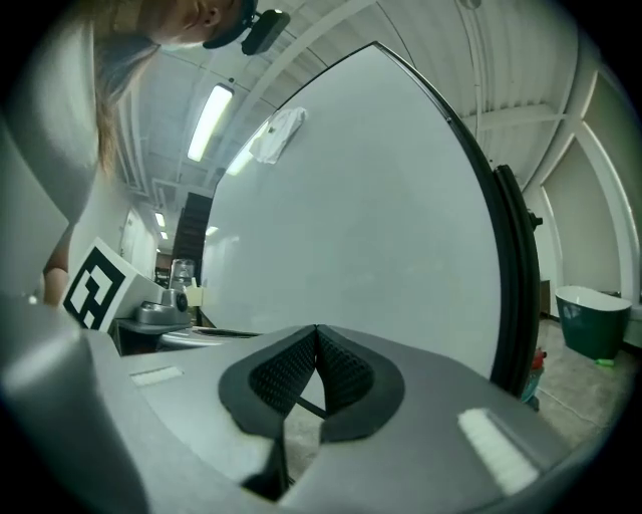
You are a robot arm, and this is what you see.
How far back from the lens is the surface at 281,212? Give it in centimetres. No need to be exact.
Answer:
around 29 centimetres
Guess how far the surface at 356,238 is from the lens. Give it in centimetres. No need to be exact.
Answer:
around 18 centimetres
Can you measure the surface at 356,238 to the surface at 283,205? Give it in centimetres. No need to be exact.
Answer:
around 18 centimetres
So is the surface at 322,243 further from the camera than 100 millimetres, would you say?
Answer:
yep
